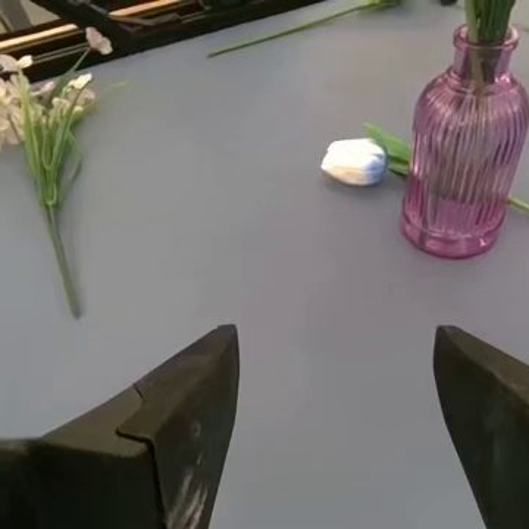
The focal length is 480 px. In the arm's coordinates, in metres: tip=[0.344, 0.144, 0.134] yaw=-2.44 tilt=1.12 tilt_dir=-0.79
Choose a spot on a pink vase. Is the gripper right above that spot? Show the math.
Pink vase: pixel (465, 155)
Going straight down, the gripper lands at: (365, 520)
Offset right in the image: about 0.069 m
Offset up in the image: about 0.150 m
Image right, in the arm's axes = (cos(yaw), sin(yaw)) = (cos(-2.44), sin(-2.44)) = (-0.764, -0.645)
Image up, in the arm's axes = (-sin(yaw), cos(yaw)) = (0.645, -0.764)
Move = offset right * image right + offset up * image up = 0.069 * (-0.764, -0.645) + 0.150 * (0.645, -0.764) = (0.044, -0.159) m
New position = tip + move = (0.344, 0.144) + (0.044, -0.159) = (0.388, -0.015) m
Length of the move = sqrt(0.044^2 + (-0.159)^2) = 0.165 m
Lined up (within 0.02 m)? 0.165 >= 0.02, so no
